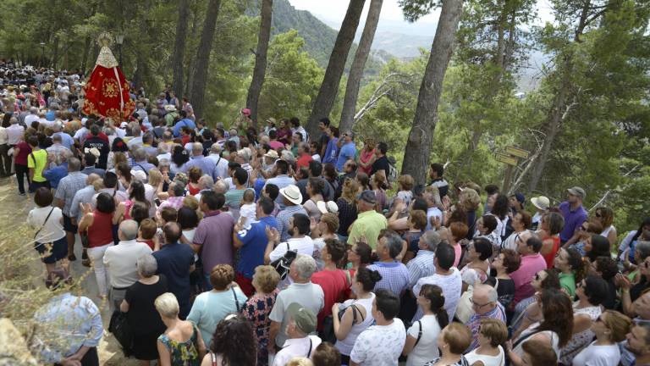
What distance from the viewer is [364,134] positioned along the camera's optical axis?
34.0 meters

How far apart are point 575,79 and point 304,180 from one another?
47.6 ft

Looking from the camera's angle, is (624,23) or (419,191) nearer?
(419,191)

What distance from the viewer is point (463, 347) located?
3.29 meters

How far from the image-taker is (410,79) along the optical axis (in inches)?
1111

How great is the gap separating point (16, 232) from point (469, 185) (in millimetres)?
6140

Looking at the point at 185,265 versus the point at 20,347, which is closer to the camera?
the point at 20,347

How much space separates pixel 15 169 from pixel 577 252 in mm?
10086

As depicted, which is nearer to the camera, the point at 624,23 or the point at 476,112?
the point at 624,23

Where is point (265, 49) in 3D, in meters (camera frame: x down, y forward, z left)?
(-4.38, 15.21, 1.96)

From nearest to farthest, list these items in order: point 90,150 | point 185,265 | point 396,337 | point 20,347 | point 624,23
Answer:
point 20,347 → point 396,337 → point 185,265 → point 90,150 → point 624,23

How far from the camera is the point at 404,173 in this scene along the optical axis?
9633 mm

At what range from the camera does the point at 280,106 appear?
39781 mm

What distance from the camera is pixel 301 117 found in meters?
41.2

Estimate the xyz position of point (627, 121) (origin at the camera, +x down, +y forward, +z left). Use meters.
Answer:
(-2.58, 19.42, -12.70)

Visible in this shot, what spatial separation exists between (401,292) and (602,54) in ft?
52.2

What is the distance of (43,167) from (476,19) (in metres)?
18.6

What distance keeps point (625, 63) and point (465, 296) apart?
16.7 metres

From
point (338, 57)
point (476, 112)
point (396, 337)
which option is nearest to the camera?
point (396, 337)

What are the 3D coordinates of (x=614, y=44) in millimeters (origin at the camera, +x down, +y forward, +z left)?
(-4796, 16031, -10017)

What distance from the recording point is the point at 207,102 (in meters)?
36.1

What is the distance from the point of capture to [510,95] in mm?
21125

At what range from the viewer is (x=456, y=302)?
4.43 m
